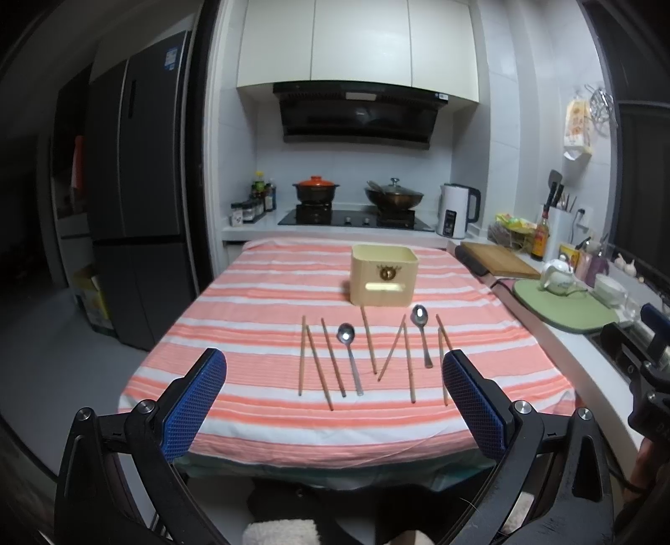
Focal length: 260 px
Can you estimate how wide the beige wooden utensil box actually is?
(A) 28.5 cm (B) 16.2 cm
(B) 16.2 cm
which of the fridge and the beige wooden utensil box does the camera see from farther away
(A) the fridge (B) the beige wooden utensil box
(A) the fridge
